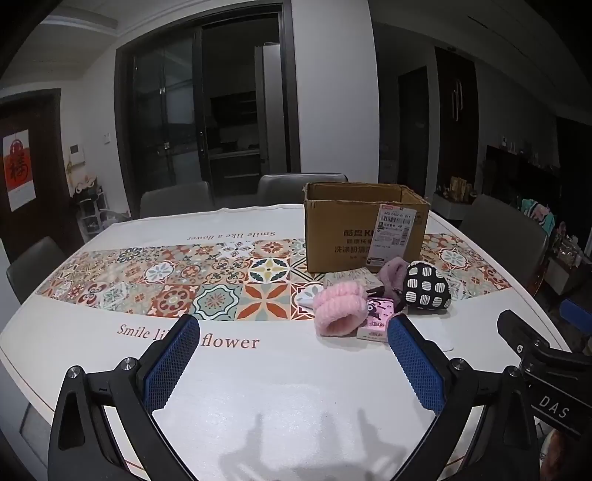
What is the distance between the table at 241,370 and the pink packet at 377,320, measured point to point? Use cm.
~19.8 cm.
What depth would a depth sensor at the camera report for the pink packet at 377,320? Use cm.
~29.4 cm.
Calculate the distance from the spot at pixel 335,304 to the open cardboard box at 365,228. Use cm.
~16.8 cm.
what depth is the table at 241,370 at
Use cm.
~26.5 cm.
Does the spot at pixel 338,65 lie farther from the camera than the open cardboard box at 365,228? Reply YES or NO.
YES.
